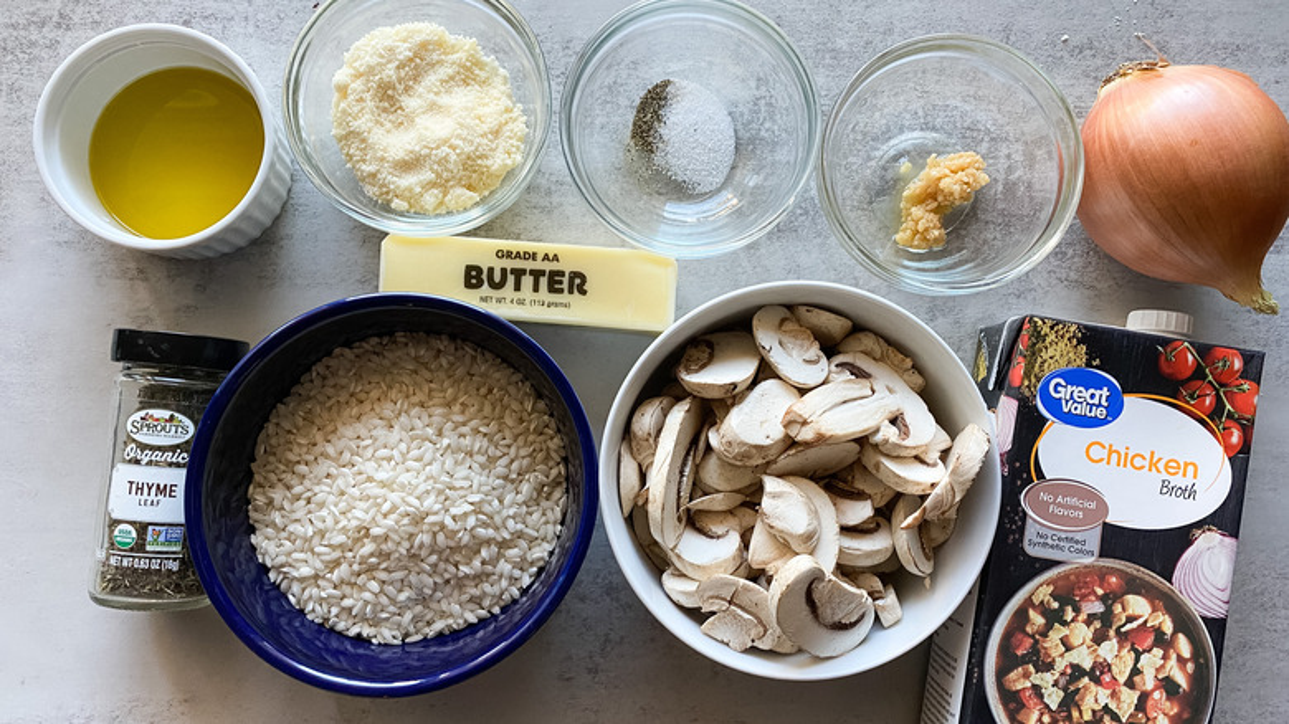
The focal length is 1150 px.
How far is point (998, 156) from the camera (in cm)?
49.3
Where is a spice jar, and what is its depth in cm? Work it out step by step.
Pixel: (156, 468)
Endpoints: (136, 607), (172, 333)
Size in pixels = √((172 - 136)² + (607 - 333)²) = 276 px
Real size ≈ 10.9 cm
Depth = focal length × real size / size in pixels = 1150 × 10.9 / 276 = 45.4 cm
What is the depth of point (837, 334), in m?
0.443
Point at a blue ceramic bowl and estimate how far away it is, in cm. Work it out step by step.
Pixel: (233, 523)
Endpoints: (270, 662), (481, 311)
Size in pixels = √((481 - 270)² + (662 - 311)²) = 410 px
Real size ≈ 15.9 cm
Depth = focal length × real size / size in pixels = 1150 × 15.9 / 410 = 44.6 cm
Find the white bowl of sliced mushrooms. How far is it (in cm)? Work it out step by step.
Pixel: (799, 480)
Endpoints: (637, 364), (964, 595)
Size in pixels = √((964 - 637)² + (595 - 364)²) = 400 px
Real size ≈ 15.0 cm
Depth = focal length × real size / size in pixels = 1150 × 15.0 / 400 = 43.1 cm
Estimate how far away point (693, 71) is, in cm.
50.0
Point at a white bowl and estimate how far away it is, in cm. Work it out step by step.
Pixel: (911, 592)
Endpoints: (663, 334), (954, 605)
Size in pixels = √((954 - 663)² + (605 - 334)²) = 398 px
Real size ≈ 14.9 cm
Depth = focal length × real size / size in pixels = 1150 × 14.9 / 398 = 43.1 cm
